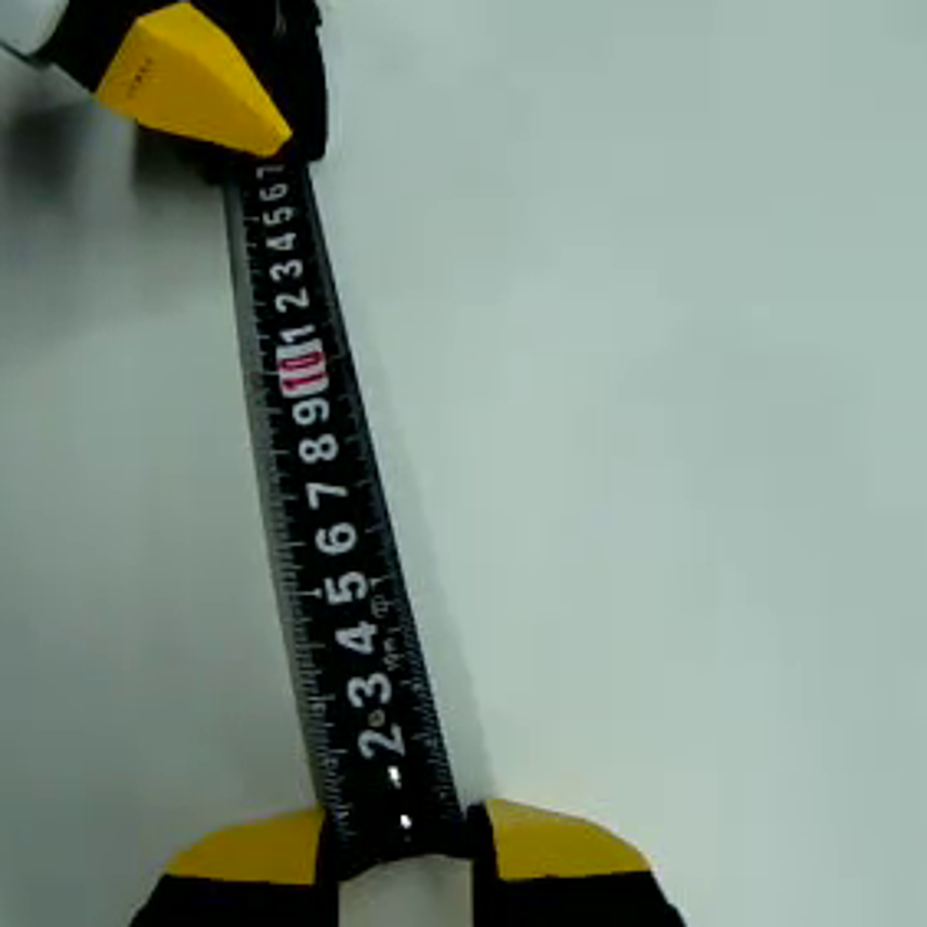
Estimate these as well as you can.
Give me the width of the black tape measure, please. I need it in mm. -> 23 mm
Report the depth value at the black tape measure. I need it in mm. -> 115 mm
